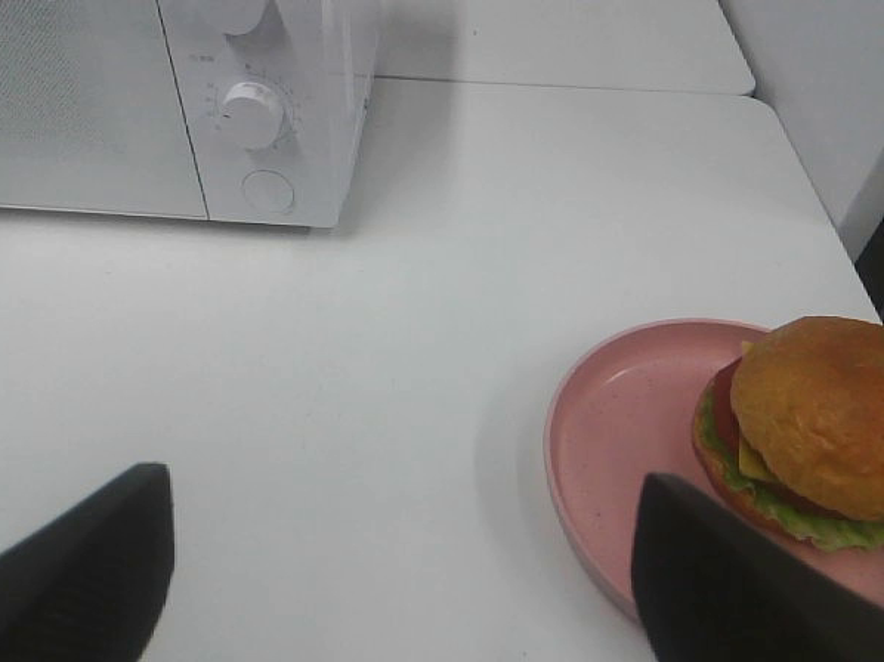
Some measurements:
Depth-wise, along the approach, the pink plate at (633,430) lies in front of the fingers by 26.7 centimeters.
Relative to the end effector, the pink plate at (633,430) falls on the right.
